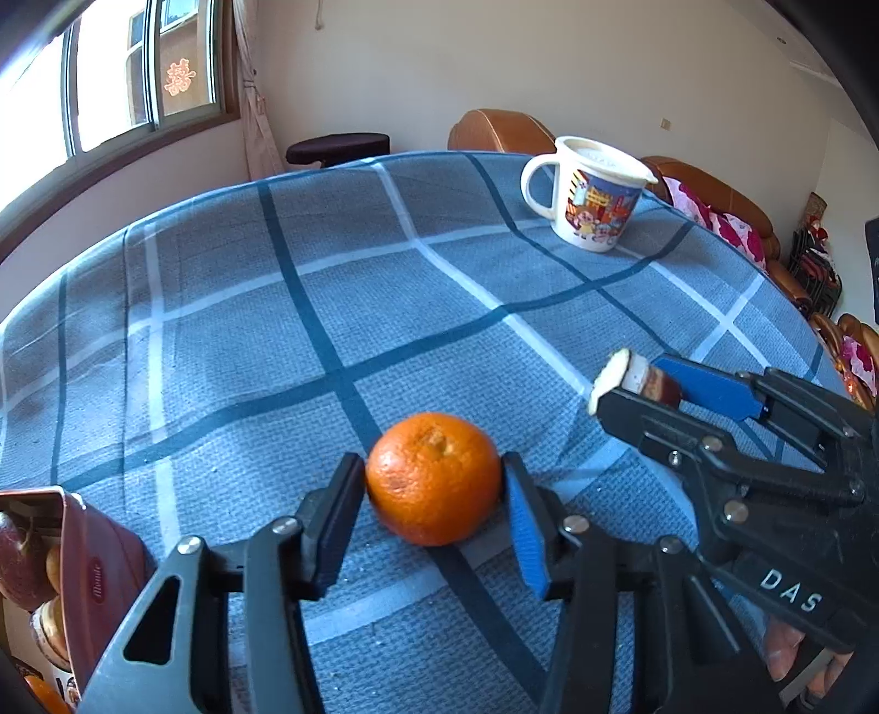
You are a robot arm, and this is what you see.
Judged by actual dimensions rather than image size, the smaller of the white mug and the small orange fruit located at (434, 467) is the small orange fruit.
For the small orange fruit located at (434, 467) versus the white mug in the camera frame, the vertical direction is down.
The horizontal direction the white mug must move in the image to reach the small orange fruit located at (434, 467) is left.
toward the white mug, the camera-relative depth direction for the small orange fruit located at (434, 467): farther
